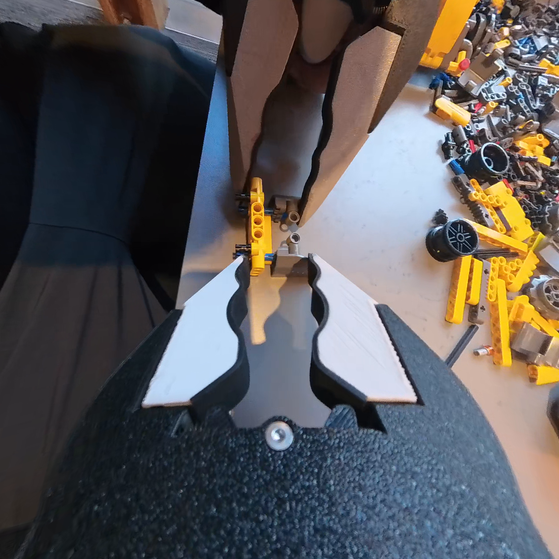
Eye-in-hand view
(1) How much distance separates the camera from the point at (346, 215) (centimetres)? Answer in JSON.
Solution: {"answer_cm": 19.1}
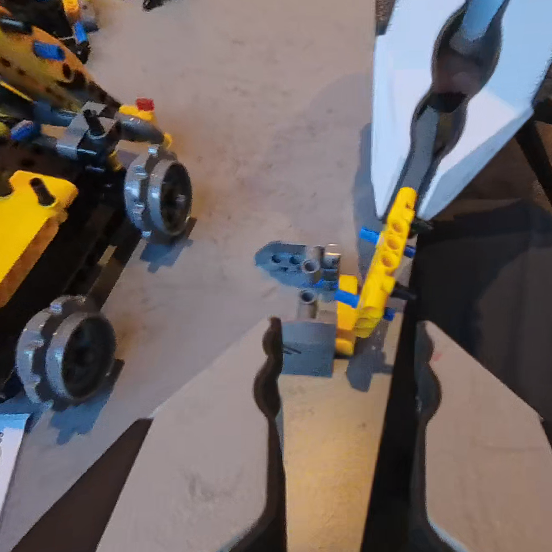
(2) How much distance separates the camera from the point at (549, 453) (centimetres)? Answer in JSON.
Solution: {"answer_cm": 7.2}
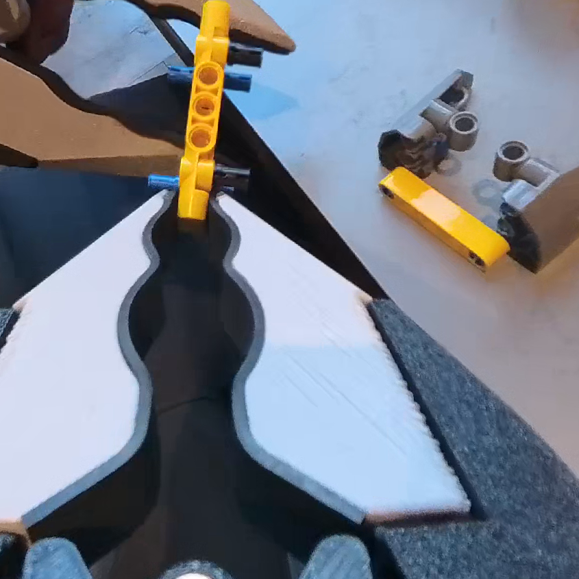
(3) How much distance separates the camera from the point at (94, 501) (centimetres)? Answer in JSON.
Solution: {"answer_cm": 6.5}
